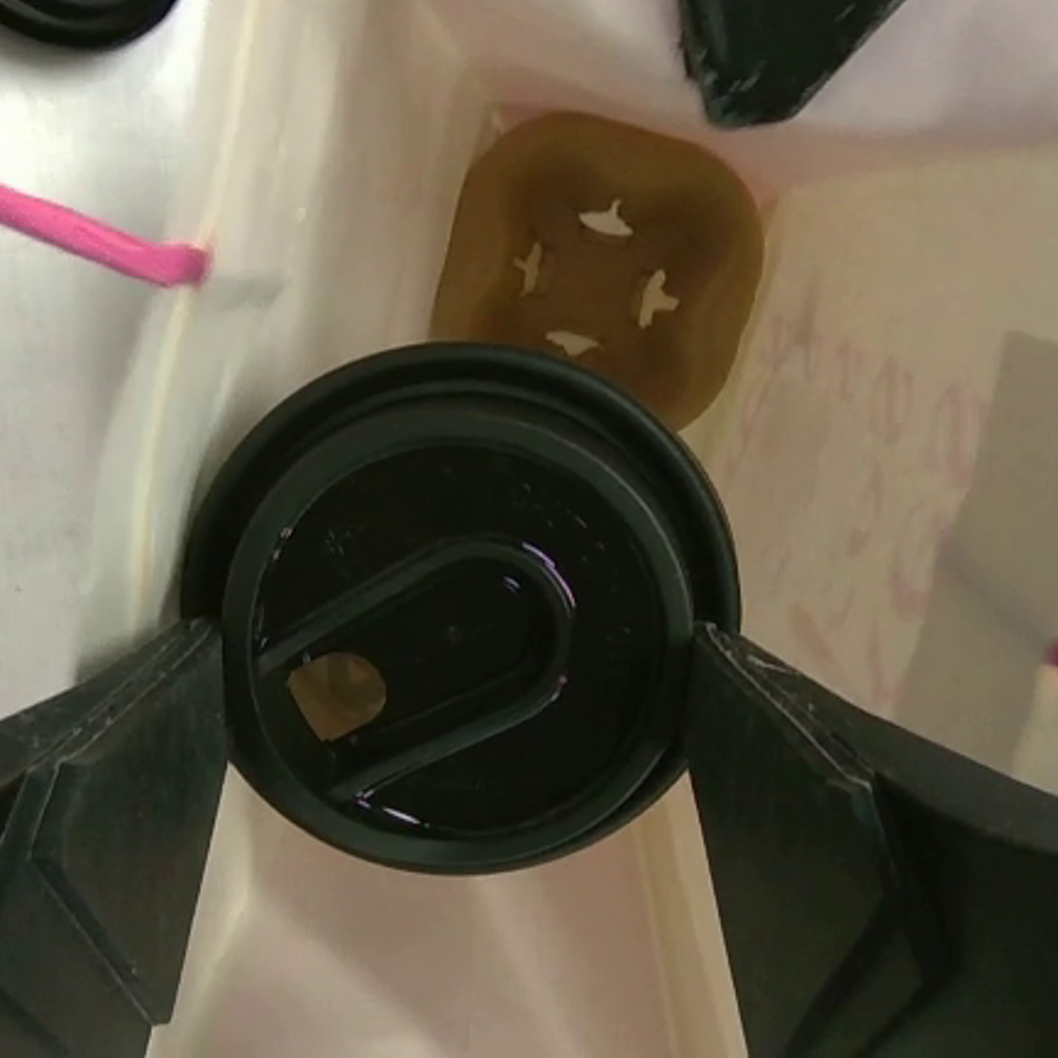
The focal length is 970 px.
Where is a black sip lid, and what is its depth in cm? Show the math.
Pixel: (455, 558)
Edges: (381, 354), (554, 855)
Apparent span = sqrt((554 - 381)^2 + (855 - 354)^2) = 530 px
Real span: about 7.8 cm
Distance from the camera = focal length * real span / apparent span = 970 * 7.8 / 530 = 14.3 cm
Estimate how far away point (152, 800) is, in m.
0.097
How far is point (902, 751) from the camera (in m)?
0.085
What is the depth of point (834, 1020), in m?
0.079
